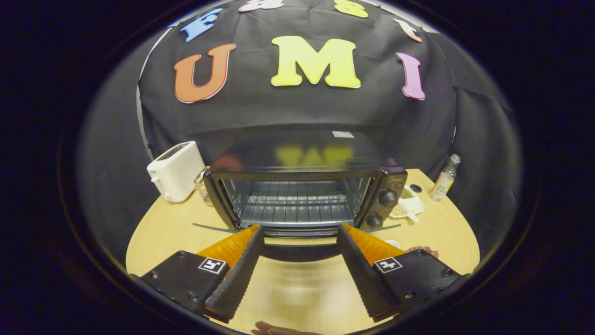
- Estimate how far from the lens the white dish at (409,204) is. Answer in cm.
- 36 centimetres
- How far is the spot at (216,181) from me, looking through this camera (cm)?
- 21 centimetres
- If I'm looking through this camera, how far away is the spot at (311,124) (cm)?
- 56 centimetres
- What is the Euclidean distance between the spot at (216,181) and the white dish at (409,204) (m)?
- 0.50 metres
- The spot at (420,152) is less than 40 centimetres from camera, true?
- no
